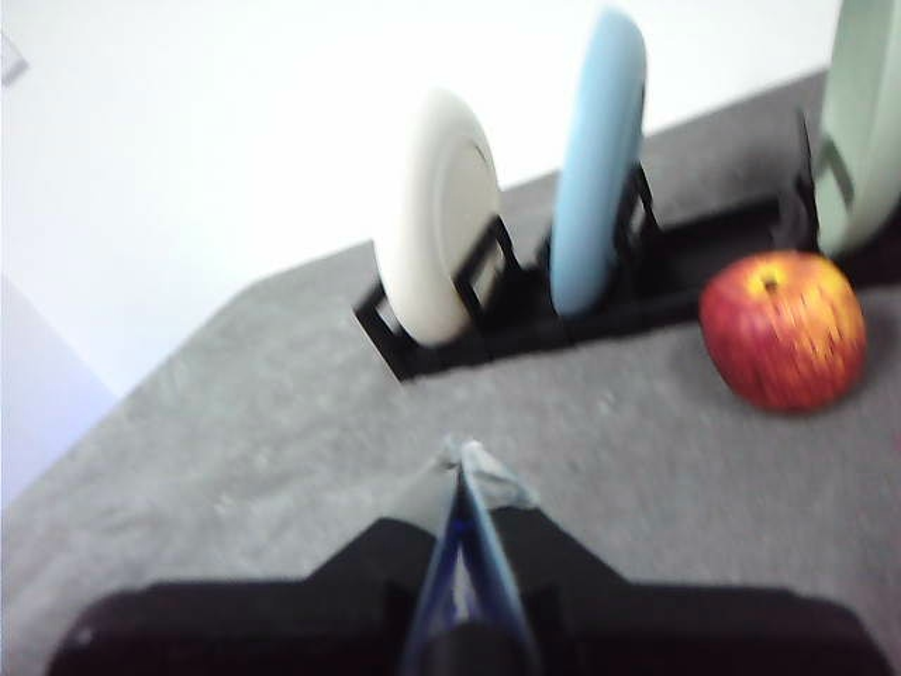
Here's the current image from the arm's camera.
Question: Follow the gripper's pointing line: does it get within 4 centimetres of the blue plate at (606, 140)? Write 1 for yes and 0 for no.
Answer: 0

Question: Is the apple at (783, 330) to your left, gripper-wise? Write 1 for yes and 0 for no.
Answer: 0

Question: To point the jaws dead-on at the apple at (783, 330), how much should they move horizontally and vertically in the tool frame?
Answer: Shift 0.14 metres right and 0.03 metres down.

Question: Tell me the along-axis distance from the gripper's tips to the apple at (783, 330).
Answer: Around 0.15 metres to go.

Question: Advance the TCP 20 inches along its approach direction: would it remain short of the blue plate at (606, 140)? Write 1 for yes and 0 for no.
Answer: 0

